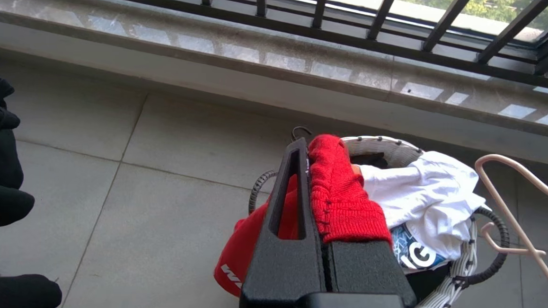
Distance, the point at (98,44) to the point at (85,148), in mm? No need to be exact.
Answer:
318 millimetres
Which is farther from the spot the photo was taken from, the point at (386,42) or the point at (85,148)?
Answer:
the point at (85,148)
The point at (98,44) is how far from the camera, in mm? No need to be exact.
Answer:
818 millimetres
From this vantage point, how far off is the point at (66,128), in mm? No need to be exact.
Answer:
966 millimetres
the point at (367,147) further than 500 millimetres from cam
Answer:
yes
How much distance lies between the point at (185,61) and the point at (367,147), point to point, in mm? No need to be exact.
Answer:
504 millimetres
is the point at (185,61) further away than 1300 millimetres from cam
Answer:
no
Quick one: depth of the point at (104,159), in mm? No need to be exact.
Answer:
934 millimetres
